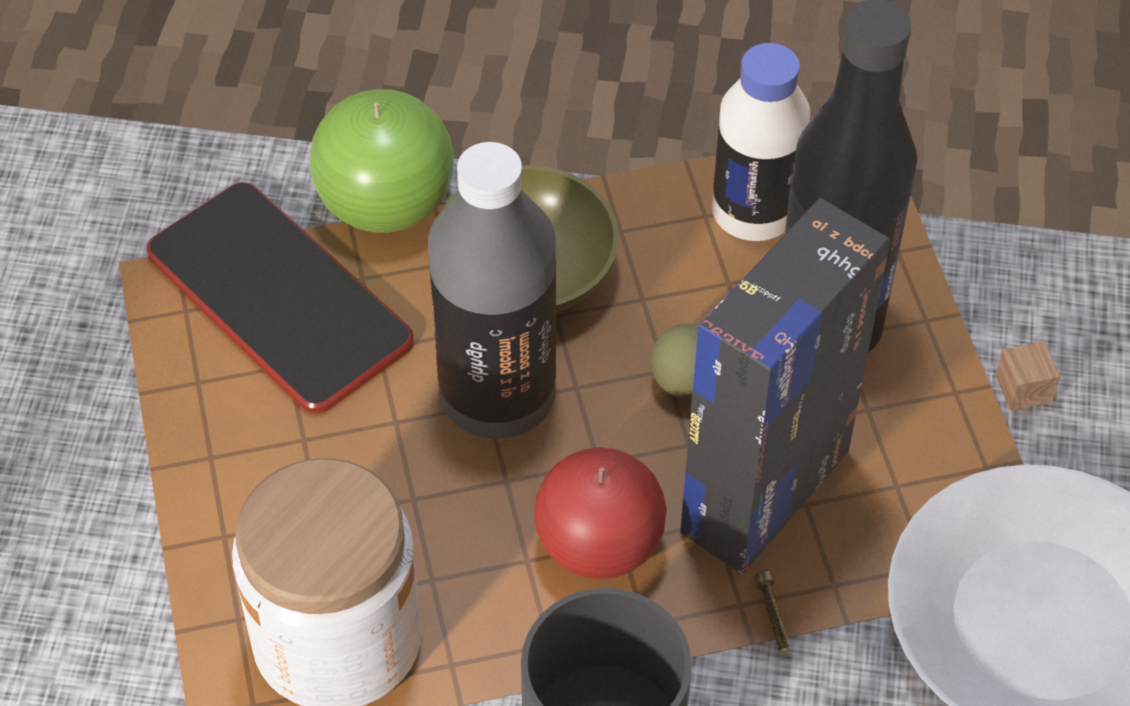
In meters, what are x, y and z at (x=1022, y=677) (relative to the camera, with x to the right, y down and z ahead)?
(0.223, 0.158, 1.094)

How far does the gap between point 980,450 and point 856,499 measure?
7.4cm

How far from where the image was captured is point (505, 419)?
1165mm

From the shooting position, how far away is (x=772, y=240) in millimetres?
1257

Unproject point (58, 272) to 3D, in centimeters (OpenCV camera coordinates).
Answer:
(-28.0, -4.5, 124.3)

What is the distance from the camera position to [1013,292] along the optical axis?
1237 millimetres

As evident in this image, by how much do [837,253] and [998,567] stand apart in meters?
0.21

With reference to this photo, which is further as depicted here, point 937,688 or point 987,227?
point 987,227

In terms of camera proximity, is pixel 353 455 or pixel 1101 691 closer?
pixel 1101 691

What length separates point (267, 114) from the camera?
2215mm

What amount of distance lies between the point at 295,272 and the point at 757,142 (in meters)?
0.26

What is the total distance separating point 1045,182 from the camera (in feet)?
7.11

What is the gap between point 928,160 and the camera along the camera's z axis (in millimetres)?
2184

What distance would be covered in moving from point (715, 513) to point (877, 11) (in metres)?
0.26

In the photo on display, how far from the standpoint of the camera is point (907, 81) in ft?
7.36

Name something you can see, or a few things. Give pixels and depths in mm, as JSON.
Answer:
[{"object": "bolt", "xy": [772, 609], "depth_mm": 1112}, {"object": "jar", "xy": [327, 583], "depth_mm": 1004}]

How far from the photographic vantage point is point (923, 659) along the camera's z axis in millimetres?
1083

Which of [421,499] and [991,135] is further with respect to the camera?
[991,135]
